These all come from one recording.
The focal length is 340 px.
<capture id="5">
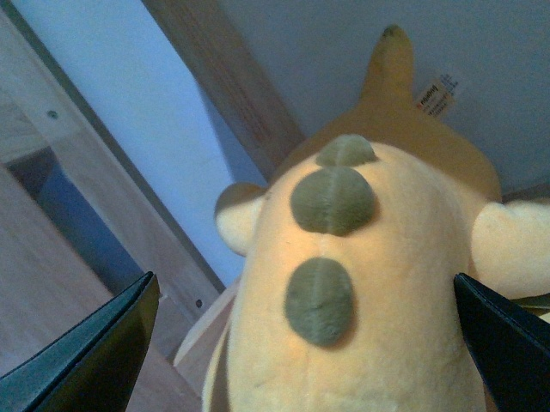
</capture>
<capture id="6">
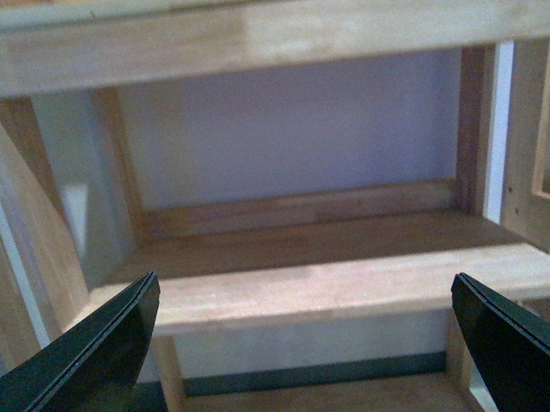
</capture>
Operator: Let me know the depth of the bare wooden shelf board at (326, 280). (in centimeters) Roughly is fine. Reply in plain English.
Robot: Looking through the camera, the bare wooden shelf board at (326, 280) is about 45 cm away.
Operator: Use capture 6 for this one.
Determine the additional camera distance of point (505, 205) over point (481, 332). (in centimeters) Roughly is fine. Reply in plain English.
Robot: Point (505, 205) is more remote from the camera than point (481, 332) by 48 cm.
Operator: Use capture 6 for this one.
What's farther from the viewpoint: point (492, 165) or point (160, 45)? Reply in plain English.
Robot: Seen from the camera, of point (492, 165) and point (160, 45) the further one is point (492, 165).
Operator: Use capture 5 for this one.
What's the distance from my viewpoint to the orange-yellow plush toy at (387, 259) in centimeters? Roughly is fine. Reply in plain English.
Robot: Relative to the camera, the orange-yellow plush toy at (387, 259) sits at a depth of 8 cm.
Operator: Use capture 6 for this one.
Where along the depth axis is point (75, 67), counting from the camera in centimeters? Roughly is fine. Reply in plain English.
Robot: From the look of it, point (75, 67) is 31 cm from the camera.
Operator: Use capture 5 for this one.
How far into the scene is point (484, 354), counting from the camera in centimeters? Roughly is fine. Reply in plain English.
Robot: Point (484, 354) has a depth from the camera of 9 cm.
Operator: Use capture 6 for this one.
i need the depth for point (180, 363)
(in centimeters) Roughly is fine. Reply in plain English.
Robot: The range from the camera to point (180, 363) is 75 cm.
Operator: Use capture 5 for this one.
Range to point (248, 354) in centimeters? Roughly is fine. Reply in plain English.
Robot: The distance between the lens and point (248, 354) is 8 cm.
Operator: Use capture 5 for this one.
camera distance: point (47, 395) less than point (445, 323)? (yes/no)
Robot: yes
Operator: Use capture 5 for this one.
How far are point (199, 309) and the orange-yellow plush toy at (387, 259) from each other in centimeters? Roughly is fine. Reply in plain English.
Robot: Point (199, 309) and the orange-yellow plush toy at (387, 259) sit about 46 cm from each other.
